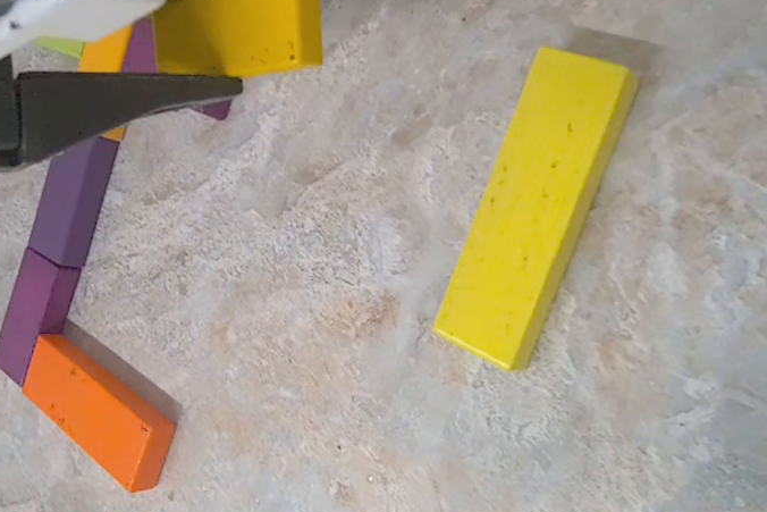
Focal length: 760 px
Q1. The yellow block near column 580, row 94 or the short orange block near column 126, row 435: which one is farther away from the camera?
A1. short orange block

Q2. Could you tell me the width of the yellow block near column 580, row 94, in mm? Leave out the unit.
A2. 31

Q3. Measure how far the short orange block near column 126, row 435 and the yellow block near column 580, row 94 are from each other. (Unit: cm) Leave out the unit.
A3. 22.3

